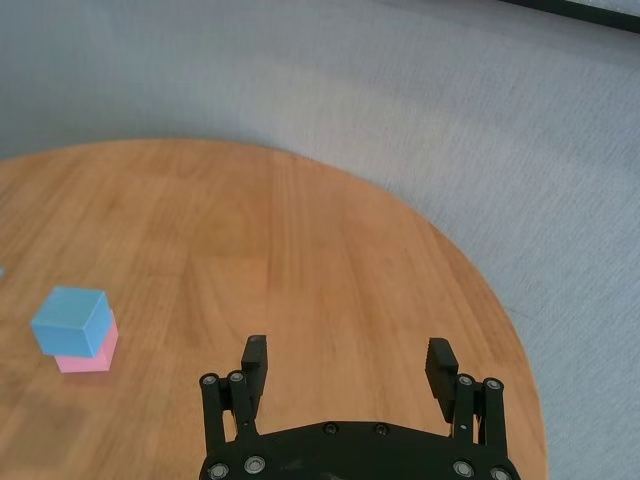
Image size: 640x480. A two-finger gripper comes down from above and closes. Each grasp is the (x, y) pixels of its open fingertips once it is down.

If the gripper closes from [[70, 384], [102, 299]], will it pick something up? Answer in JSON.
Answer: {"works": true}

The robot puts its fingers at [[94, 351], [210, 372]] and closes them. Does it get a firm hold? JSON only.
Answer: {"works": false, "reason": "finger_hits_object"}

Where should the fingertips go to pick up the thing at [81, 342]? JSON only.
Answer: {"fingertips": [[25, 325], [140, 342]]}

